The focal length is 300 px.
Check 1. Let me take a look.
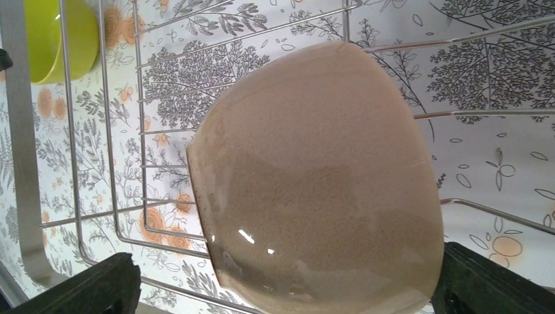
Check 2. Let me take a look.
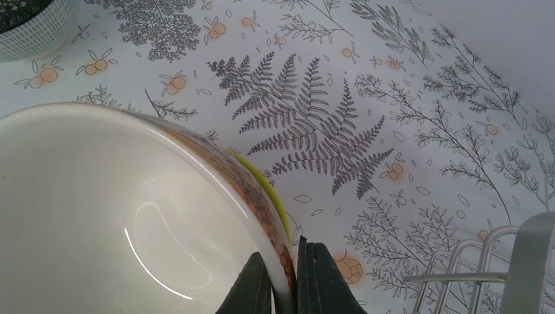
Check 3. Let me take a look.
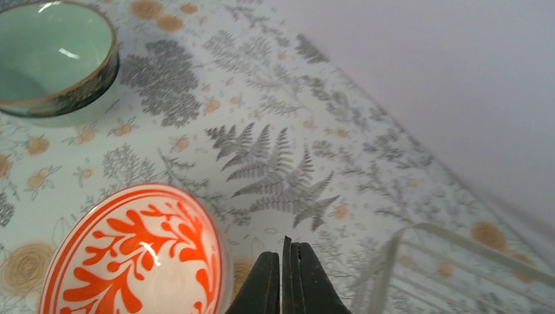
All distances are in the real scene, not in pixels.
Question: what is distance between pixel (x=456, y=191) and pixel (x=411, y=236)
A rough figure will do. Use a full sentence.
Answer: The distance from pixel (x=456, y=191) to pixel (x=411, y=236) is 8 centimeters.

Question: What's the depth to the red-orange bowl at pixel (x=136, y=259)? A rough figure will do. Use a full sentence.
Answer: The z-distance from the camera to the red-orange bowl at pixel (x=136, y=259) is 21 centimeters.

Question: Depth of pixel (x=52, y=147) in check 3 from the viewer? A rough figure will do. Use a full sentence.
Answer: Pixel (x=52, y=147) in check 3 lies at roughly 28 centimeters from the camera.

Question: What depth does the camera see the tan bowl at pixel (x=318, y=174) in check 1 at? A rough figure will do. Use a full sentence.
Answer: The camera depth at the tan bowl at pixel (x=318, y=174) in check 1 is 8 centimeters.

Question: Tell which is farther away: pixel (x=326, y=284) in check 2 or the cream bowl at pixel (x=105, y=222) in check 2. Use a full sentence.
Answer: As for pixel (x=326, y=284) in check 2 and the cream bowl at pixel (x=105, y=222) in check 2, the farther away is the cream bowl at pixel (x=105, y=222) in check 2.

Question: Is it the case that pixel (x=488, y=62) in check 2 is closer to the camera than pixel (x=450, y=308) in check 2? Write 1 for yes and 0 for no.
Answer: 0

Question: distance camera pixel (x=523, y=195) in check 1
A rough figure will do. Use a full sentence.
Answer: From the lens, pixel (x=523, y=195) in check 1 is about 16 centimeters away.

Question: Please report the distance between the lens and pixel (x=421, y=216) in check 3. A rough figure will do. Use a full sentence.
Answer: Pixel (x=421, y=216) in check 3 has a depth from the camera of 31 centimeters.

